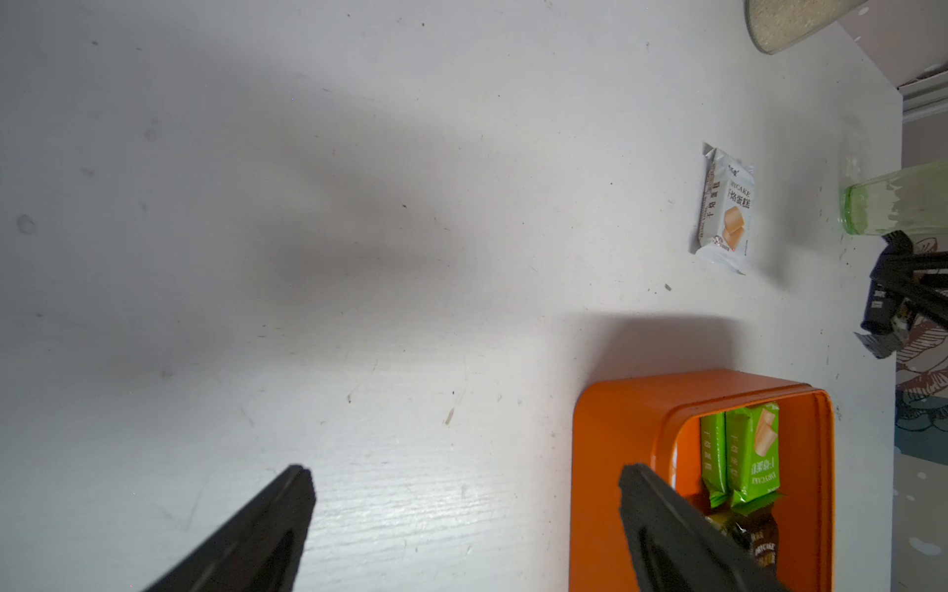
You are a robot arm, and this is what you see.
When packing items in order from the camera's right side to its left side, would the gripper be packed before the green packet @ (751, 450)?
no
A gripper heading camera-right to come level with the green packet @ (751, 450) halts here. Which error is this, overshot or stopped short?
stopped short
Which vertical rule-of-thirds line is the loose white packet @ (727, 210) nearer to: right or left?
right
